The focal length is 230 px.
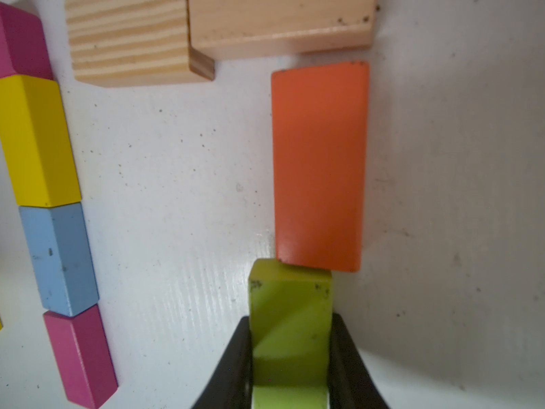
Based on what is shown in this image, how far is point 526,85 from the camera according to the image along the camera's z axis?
62mm

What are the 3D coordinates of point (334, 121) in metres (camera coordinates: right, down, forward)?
(0.020, -0.024, 0.070)

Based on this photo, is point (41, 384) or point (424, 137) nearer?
point (424, 137)

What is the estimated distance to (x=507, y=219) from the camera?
70 millimetres

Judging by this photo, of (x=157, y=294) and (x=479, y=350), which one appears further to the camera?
(x=157, y=294)

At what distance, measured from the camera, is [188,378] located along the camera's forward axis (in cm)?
13.6

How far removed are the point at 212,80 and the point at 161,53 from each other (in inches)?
0.75

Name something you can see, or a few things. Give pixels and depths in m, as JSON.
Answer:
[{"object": "orange block", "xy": [318, 167], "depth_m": 0.075}, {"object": "wooden bar", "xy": [280, 25], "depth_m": 0.071}]

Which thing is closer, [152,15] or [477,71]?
[477,71]

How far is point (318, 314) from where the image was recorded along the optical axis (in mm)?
77

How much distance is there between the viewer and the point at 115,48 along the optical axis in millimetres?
95

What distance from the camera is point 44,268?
0.460 ft

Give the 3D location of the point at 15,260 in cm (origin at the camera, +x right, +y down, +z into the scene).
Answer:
(-18.1, 3.7, 17.5)

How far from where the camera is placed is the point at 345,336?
8.1cm

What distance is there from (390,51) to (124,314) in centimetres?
18.3

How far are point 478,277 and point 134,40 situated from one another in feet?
0.496

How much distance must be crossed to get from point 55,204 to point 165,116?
7.9 cm

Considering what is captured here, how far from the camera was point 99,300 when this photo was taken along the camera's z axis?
0.500ft
